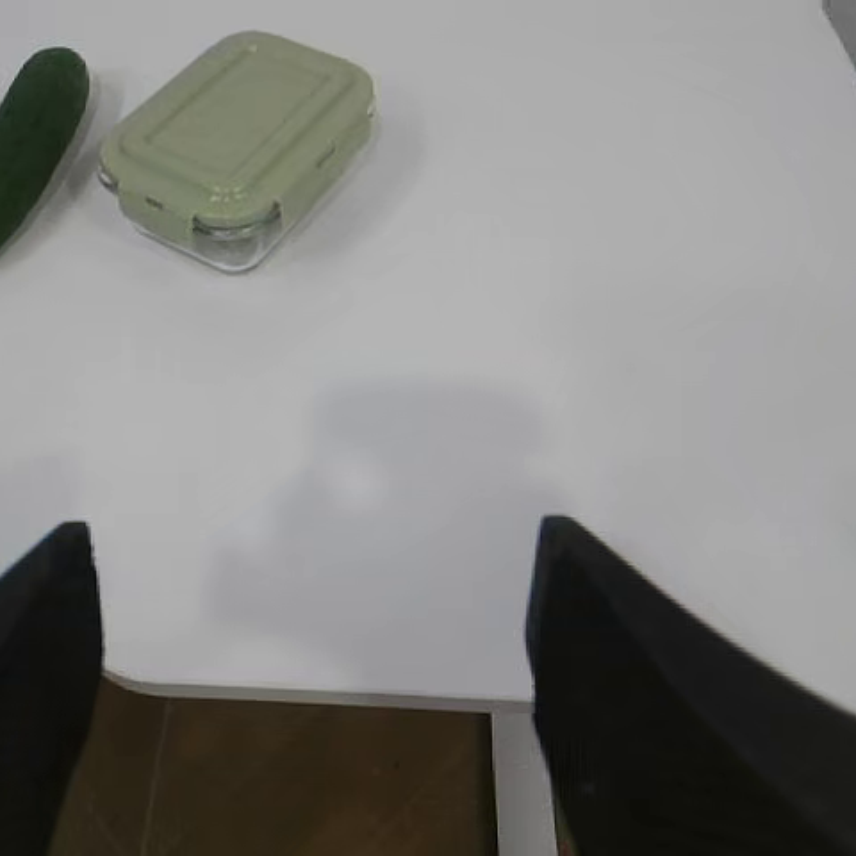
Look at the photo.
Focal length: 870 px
> What is the fingertip distance to the cucumber, in inches?
approx. 15.9 inches
